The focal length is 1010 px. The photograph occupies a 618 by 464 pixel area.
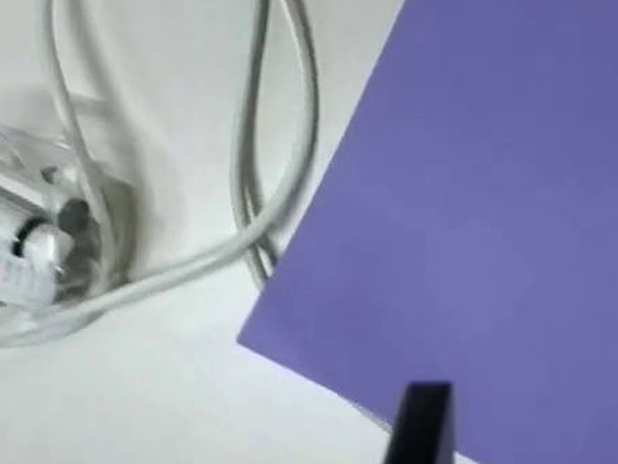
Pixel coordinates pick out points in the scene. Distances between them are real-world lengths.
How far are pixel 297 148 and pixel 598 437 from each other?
22.9 cm

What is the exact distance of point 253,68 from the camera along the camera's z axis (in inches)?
22.87

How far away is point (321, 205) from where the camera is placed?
57.1 cm

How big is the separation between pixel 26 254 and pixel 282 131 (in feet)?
0.488

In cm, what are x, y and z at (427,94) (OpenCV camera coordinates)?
(6.3, -7.4, 54.5)

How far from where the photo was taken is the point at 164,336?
615mm

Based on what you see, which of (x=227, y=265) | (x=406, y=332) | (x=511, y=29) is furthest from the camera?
(x=227, y=265)

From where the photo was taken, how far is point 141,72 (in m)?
0.606

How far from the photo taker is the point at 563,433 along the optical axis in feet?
1.754

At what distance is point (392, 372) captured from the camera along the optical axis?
566 millimetres

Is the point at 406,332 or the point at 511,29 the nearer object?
the point at 511,29

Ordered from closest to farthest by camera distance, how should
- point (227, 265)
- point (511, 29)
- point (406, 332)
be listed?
point (511, 29) → point (406, 332) → point (227, 265)

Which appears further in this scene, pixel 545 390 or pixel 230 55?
pixel 230 55

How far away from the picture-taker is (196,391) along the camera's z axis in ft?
2.007

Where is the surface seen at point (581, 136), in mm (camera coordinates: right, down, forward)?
(141, -51, 518)

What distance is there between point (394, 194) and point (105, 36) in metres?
0.186

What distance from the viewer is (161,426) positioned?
62.2 cm

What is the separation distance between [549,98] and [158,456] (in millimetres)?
311

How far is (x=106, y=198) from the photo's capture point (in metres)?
0.618

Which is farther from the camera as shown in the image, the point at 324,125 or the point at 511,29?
the point at 324,125

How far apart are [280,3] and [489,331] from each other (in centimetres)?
20.9

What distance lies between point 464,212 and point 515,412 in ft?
0.373

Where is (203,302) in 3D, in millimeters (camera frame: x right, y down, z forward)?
(-58, 41, 605)
